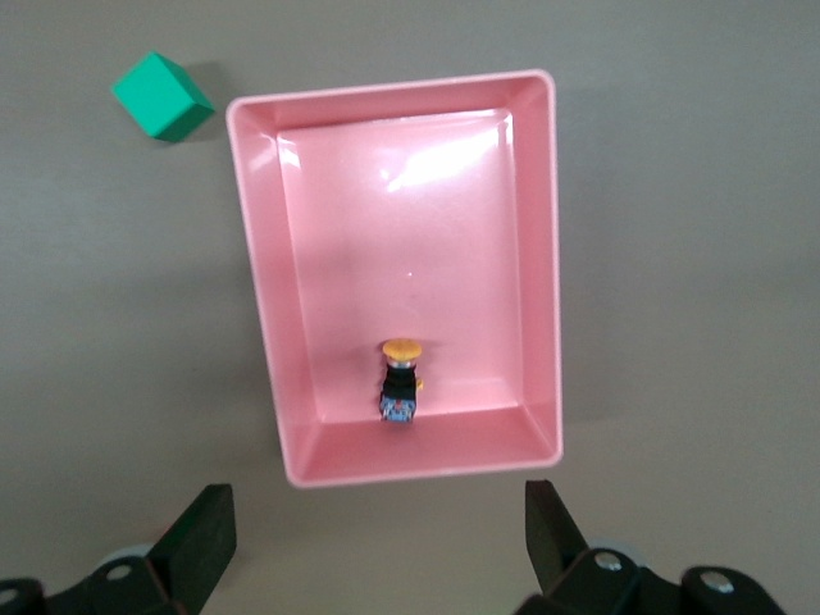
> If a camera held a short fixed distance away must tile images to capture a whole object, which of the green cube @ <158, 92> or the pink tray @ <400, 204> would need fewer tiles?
The green cube.
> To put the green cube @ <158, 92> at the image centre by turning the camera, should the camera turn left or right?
Left.
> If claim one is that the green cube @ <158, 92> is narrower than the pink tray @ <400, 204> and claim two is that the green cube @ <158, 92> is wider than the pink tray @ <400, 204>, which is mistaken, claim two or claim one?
Claim two.
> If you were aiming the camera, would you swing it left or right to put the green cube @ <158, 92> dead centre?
Left.
